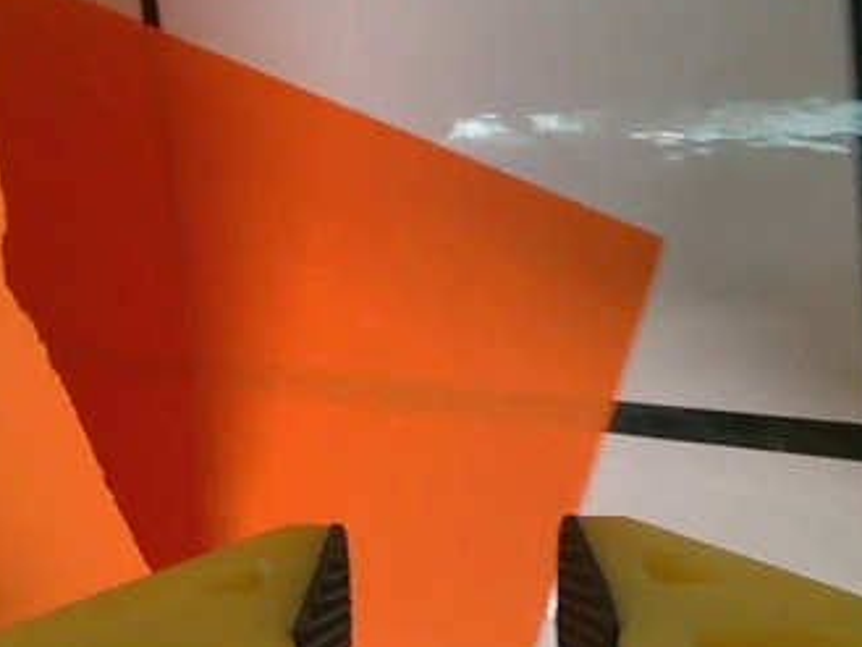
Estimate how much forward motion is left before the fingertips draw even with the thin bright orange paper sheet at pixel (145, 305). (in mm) ~69 millimetres
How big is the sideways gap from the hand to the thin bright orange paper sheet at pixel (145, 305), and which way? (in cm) left by 4.7 centimetres
